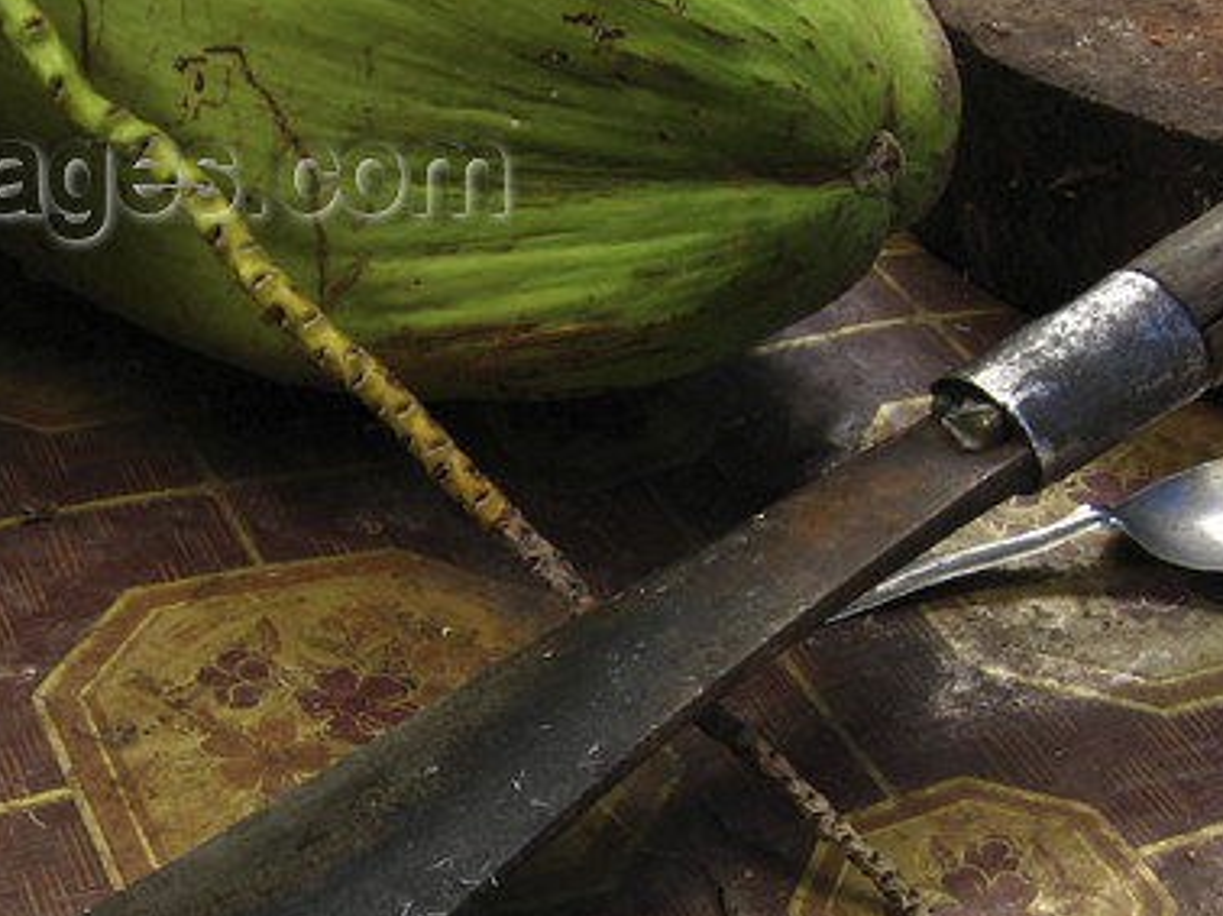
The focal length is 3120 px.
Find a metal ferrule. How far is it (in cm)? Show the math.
Location: (1082, 373)
Edges: (949, 425), (1198, 328)
Apparent size = √((1198 − 949)² + (425 − 328)²) = 267 px
Actual size ≈ 4.5 cm
Depth = focal length × actual size ÷ apparent size = 3120 × 4.5 ÷ 267 = 52.6 cm
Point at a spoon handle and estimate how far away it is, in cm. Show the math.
Location: (981, 558)
Edges: (833, 619), (1111, 513)
Apparent size = √((1111 − 833)² + (619 − 513)²) = 298 px
Actual size ≈ 5.4 cm
Depth = focal length × actual size ÷ apparent size = 3120 × 5.4 ÷ 298 = 56.5 cm
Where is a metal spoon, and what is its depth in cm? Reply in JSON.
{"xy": [1214, 513], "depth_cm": 58.1}
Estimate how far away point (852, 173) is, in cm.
55.0
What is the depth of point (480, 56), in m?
0.537
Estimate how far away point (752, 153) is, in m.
0.542
